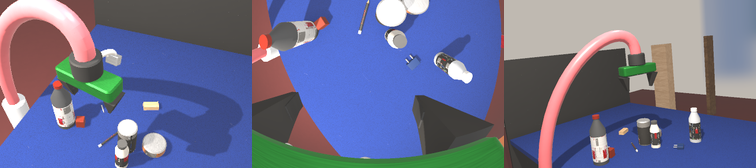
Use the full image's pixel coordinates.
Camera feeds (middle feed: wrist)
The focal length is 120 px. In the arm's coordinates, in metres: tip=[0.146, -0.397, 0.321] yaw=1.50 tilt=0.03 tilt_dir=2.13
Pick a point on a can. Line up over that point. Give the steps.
Can: pixel (391, 12)
Going straight down, the gripper lands at: (367, 44)
Gap right in the picture ≈ 0.056 m
Gap up in the picture ≈ 0.091 m
Picture right, in the arm's axes = (cos(yaw), sin(yaw)) = (cos(1.50), sin(1.50)) = (0.071, 0.997)
Picture up, in the arm's axes = (-sin(yaw), cos(yaw)) = (-0.997, 0.071)
Move = gap right × picture right + gap up × picture up = 0.056 × (0.071, 0.997) + 0.091 × (-0.997, 0.071) = (-0.087, 0.062) m
Goal = tip + move = (0.146, -0.397) + (-0.087, 0.062) = (0.059, -0.335) m
Distance to move = √((-0.087)² + 0.062²) = 0.107 m
Lined up before moving (within 0.02 m)? 0.107 ≥ 0.02, so no
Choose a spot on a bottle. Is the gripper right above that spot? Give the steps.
Bottle: pixel (397, 39)
Going straight down, the gripper lands at: (367, 44)
Gap right in the picture ≈ 0.070 m
Gap up in the picture ≈ 0.033 m
Picture right, in the arm's axes = (cos(yaw), sin(yaw)) = (cos(1.50), sin(1.50)) = (0.071, 0.997)
Picture up, in the arm's axes = (-sin(yaw), cos(yaw)) = (-0.997, 0.071)
Move = gap right × picture right + gap up × picture up = 0.070 × (0.071, 0.997) + 0.033 × (-0.997, 0.071) = (-0.028, 0.072) m
Goal = tip + move = (0.146, -0.397) + (-0.028, 0.072) = (0.118, -0.325) m
Distance to move = √((-0.028)² + 0.072²) = 0.077 m
Lined up (within 0.02 m)? 0.077 ≥ 0.02, so no
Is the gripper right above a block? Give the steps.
Block: pixel (321, 23)
Going straight down, the gripper lands at: (367, 44)
Gap right in the picture ≈ -0.134 m
Gap up in the picture ≈ 0.076 m
Picture right, in the arm's axes = (cos(yaw), sin(yaw)) = (cos(1.50), sin(1.50)) = (0.071, 0.997)
Picture up, in the arm's axes = (-sin(yaw), cos(yaw)) = (-0.997, 0.071)
Move = gap right × picture right + gap up × picture up = -0.134 × (0.071, 0.997) + 0.076 × (-0.997, 0.071) = (-0.085, -0.128) m
Goal = tip + move = (0.146, -0.397) + (-0.085, -0.128) = (0.061, -0.525) m
Distance to move = √((-0.085)² + (-0.128)²) = 0.154 m
Lined up (within 0.02 m)? 0.154 ≥ 0.02, so no
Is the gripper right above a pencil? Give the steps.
Pencil: pixel (363, 17)
Going straight down, the gripper lands at: (367, 44)
Gap right in the picture ≈ -0.010 m
Gap up in the picture ≈ 0.086 m
Picture right, in the arm's axes = (cos(yaw), sin(yaw)) = (cos(1.50), sin(1.50)) = (0.071, 0.997)
Picture up, in the arm's axes = (-sin(yaw), cos(yaw)) = (-0.997, 0.071)
Move = gap right × picture right + gap up × picture up = -0.010 × (0.071, 0.997) + 0.086 × (-0.997, 0.071) = (-0.086, -0.004) m
Goal = tip + move = (0.146, -0.397) + (-0.086, -0.004) = (0.060, -0.401) m
Distance to move = √((-0.086)² + (-0.004)²) = 0.086 m
Lined up (within 0.02 m)? 0.086 ≥ 0.02, so no
